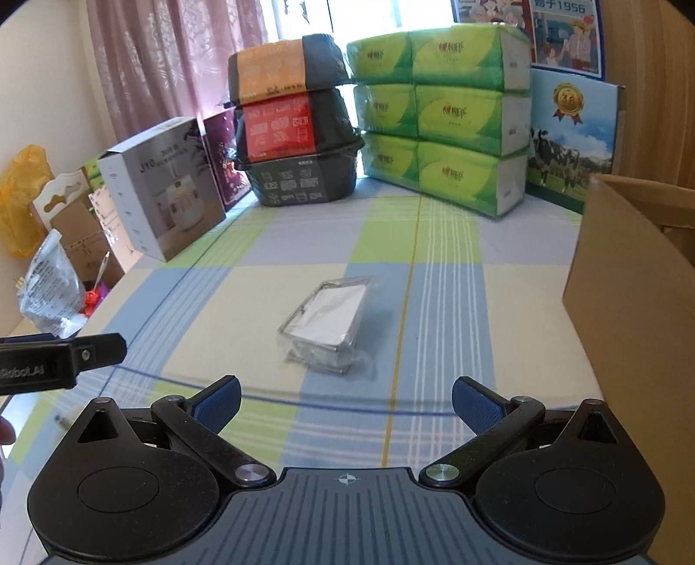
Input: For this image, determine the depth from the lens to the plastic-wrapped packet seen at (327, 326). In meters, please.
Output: About 0.238 m
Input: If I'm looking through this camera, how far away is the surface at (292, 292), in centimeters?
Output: About 33.2 cm
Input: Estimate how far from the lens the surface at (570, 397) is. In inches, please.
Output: About 7.5 in
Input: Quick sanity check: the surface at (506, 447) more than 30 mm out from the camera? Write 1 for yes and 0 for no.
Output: 1
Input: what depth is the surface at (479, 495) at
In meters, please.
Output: About 0.048 m
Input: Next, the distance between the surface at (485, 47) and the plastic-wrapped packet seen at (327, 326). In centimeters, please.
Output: About 33.6 cm
